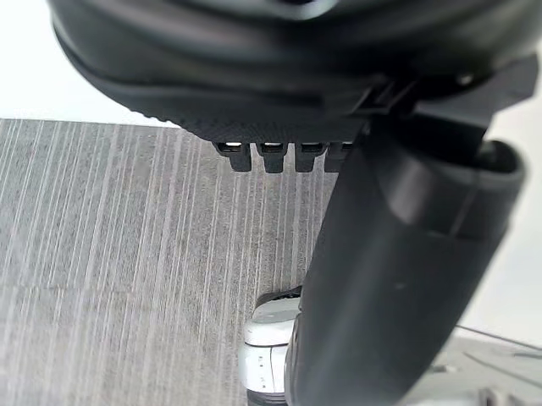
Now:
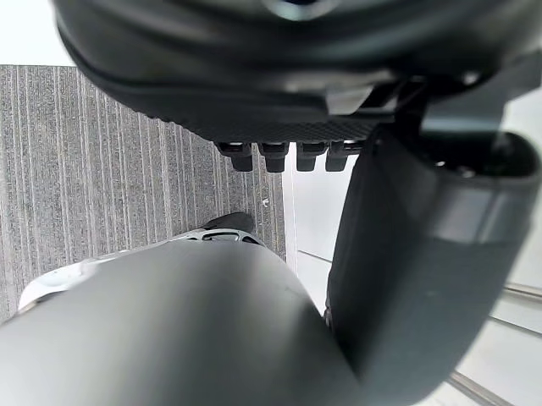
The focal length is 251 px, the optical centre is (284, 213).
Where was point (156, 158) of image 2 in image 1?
[289, 210]
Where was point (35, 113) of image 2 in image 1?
[203, 168]
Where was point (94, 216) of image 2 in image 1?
[233, 256]
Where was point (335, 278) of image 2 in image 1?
on the gripper
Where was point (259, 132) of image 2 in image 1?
on the gripper
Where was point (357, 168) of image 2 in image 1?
on the gripper
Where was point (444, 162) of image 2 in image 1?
on the gripper
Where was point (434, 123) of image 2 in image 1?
moved
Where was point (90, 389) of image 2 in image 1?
out of view
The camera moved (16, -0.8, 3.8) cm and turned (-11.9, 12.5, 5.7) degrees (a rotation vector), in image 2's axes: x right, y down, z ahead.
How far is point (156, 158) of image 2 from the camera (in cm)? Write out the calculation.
Match in image 1: (289, 210)
Lens distortion: small
With the camera's turn undone = (289, 210) rotated by (11.9, -12.5, -5.7) degrees = (230, 159)
Parallax in x = 230 − 156 = 74 px
Pixels from centre = 230 − 284 = -54 px
Depth = (focal length × move right − pixels from centre × move ahead) ÷ parallax = (251 × 16 − (-54) × 3.8) ÷ 74 = (4016 − (-205.2)) ÷ 74 = 4221.2 ÷ 74 = 57.0 cm
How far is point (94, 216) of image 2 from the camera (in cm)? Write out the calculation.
Match in image 1: (233, 256)
Lens distortion: small
With the camera's turn undone = (233, 256) rotated by (11.9, -12.5, -5.7) degrees = (176, 212)
Parallax in x = 176 − 94 = 82 px
Pixels from centre = 176 − 284 = -108 px
Depth = (focal length × move right − pixels from centre × move ahead) ÷ parallax = (251 × 16 − (-108) × 3.8) ÷ 82 = (4016 − (-410.4)) ÷ 82 = 4426.4 ÷ 82 = 54.0 cm
